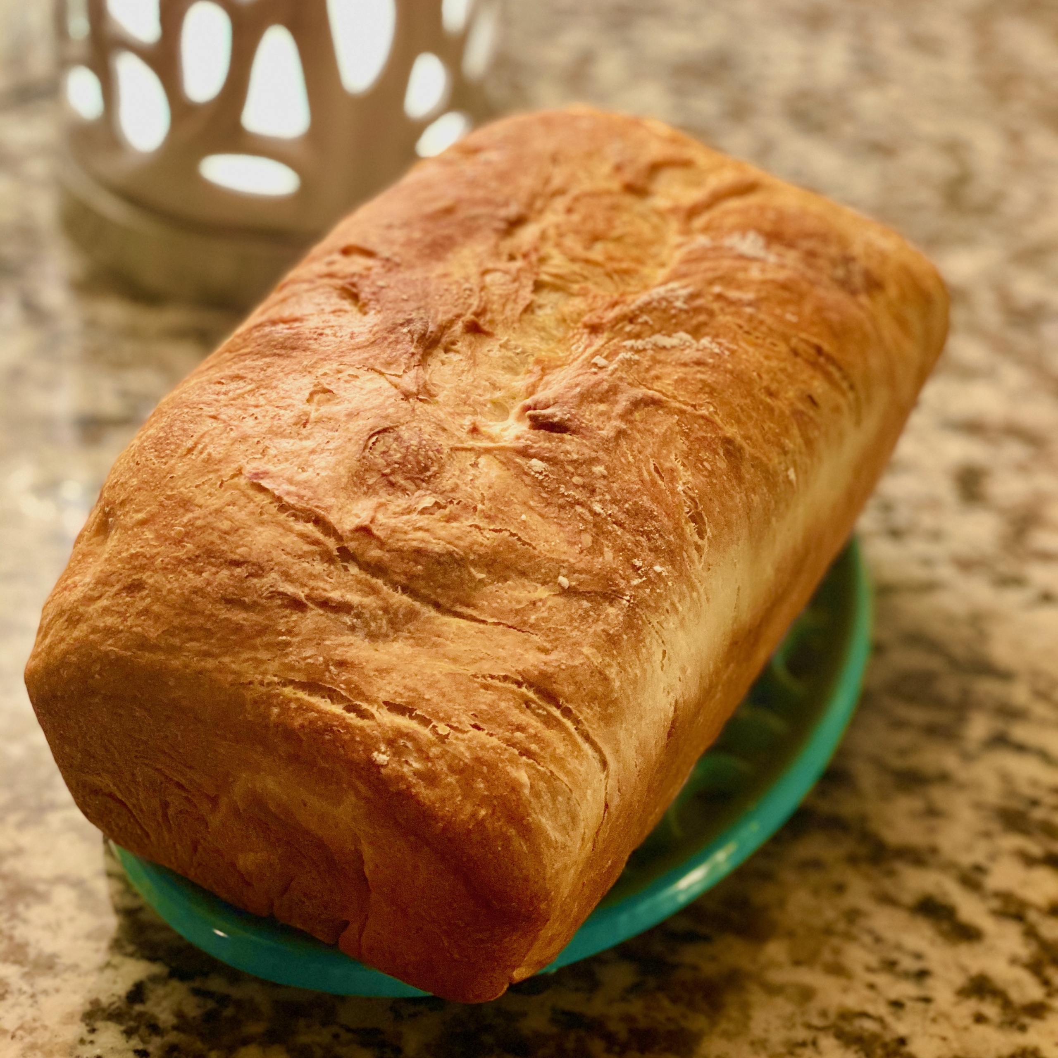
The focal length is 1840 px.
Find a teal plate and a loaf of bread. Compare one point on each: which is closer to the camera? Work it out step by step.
Teal plate: at (674, 847), depth ≈ 44.3 cm
Loaf of bread: at (477, 539), depth ≈ 38.7 cm
Comparison: 38.7 < 44.3
Closer: loaf of bread
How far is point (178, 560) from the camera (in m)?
0.38
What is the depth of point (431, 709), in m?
0.37
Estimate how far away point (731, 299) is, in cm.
45.3
